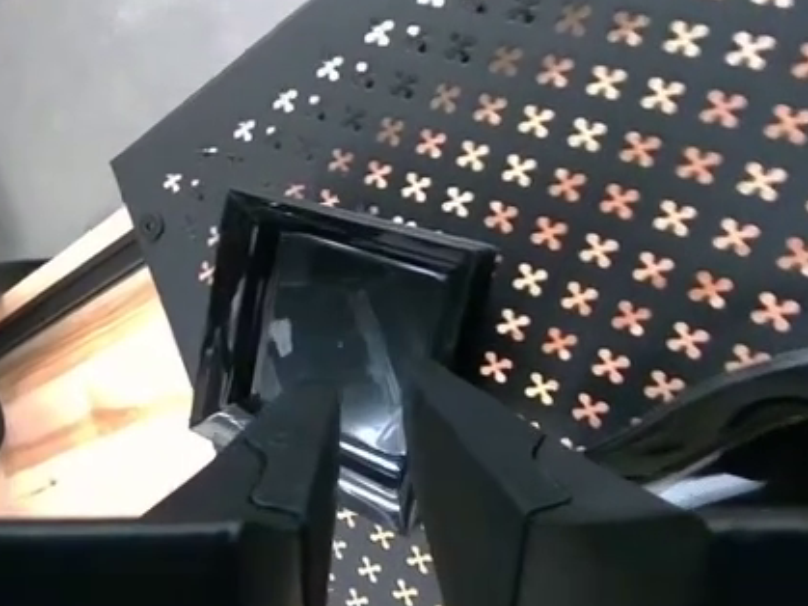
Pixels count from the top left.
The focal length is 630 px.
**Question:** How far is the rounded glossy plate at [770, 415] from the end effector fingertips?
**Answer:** 6.3 cm

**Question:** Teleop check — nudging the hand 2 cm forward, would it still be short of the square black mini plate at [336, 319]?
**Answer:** yes

